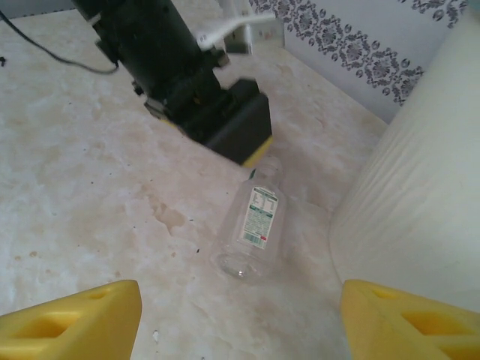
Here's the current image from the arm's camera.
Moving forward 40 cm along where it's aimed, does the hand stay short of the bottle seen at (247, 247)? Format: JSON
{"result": false}
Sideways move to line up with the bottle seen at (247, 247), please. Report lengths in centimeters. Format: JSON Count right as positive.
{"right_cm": 0.7}
